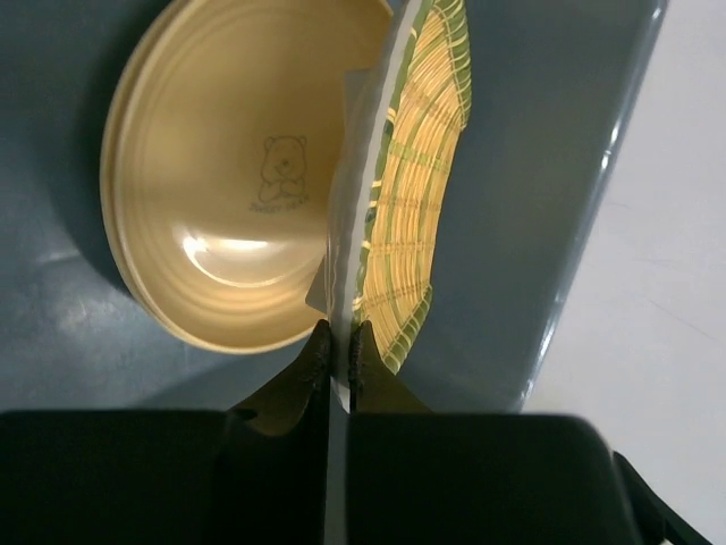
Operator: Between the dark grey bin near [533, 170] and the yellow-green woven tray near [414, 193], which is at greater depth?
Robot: the dark grey bin
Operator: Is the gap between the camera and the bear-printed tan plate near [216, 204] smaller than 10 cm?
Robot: no
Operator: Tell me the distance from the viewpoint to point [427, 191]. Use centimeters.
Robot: around 22.1 cm
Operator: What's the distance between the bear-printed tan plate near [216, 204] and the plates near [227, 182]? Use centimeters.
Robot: around 1.3 cm
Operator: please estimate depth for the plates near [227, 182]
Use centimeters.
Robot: around 21.9 cm
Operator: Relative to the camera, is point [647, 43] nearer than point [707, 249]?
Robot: yes
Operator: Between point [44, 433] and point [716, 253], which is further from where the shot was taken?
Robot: point [716, 253]
